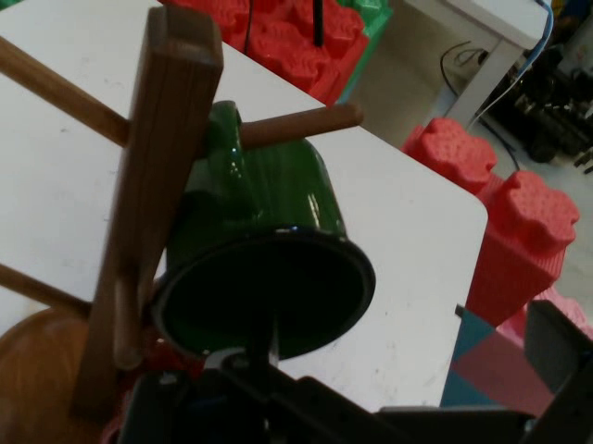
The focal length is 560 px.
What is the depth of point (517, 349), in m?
0.93
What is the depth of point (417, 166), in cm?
70.7
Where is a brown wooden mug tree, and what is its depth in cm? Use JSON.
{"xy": [180, 67], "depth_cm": 16.6}
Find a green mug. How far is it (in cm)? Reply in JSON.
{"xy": [283, 270], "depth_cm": 26.5}
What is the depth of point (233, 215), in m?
0.20
